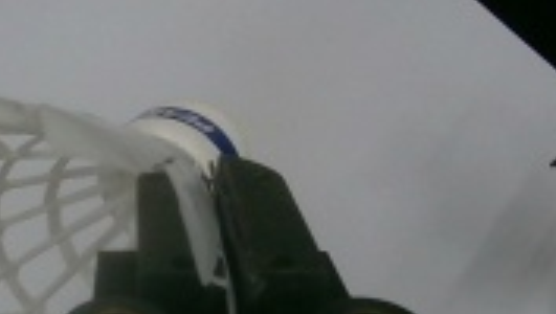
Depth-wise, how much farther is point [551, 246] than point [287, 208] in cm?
The gap is 41.5 centimeters.

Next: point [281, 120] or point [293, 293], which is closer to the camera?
Going with point [293, 293].

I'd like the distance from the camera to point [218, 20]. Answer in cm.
It's roughly 48.2 centimeters from the lens.

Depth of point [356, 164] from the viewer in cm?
The depth is 47.5 centimeters.

